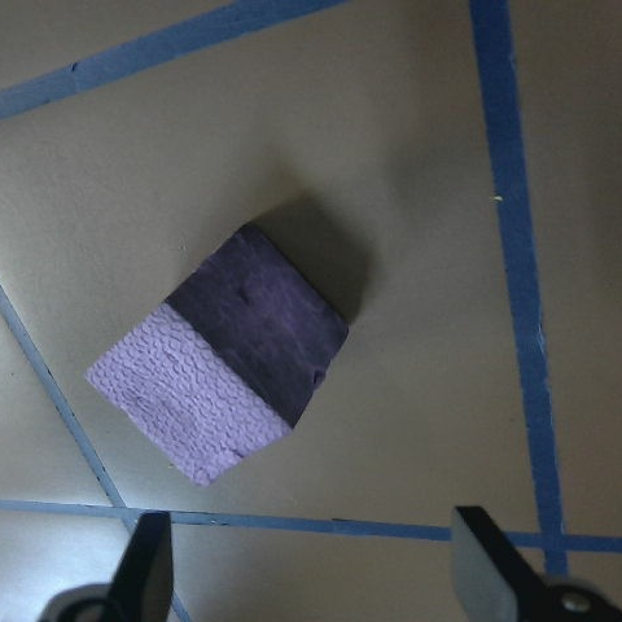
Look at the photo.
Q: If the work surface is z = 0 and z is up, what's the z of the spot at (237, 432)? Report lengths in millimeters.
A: 72
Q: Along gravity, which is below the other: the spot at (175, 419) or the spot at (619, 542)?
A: spot at (619, 542)
